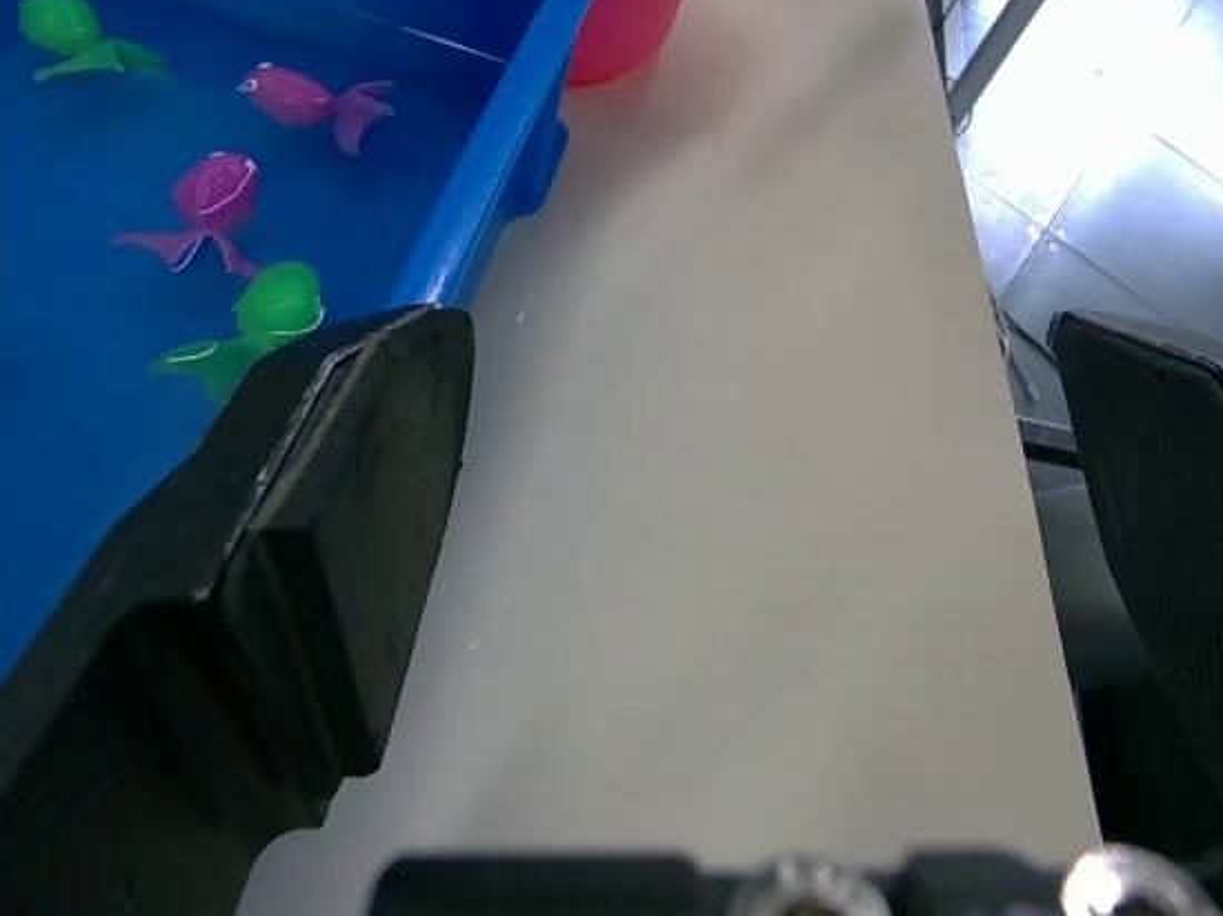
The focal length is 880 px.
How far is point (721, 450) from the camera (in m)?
0.26
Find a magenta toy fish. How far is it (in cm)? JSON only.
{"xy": [299, 103], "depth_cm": 24.2}
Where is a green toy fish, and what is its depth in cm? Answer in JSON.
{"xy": [279, 310], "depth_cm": 20.0}
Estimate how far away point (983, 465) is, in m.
0.28
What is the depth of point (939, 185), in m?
0.36
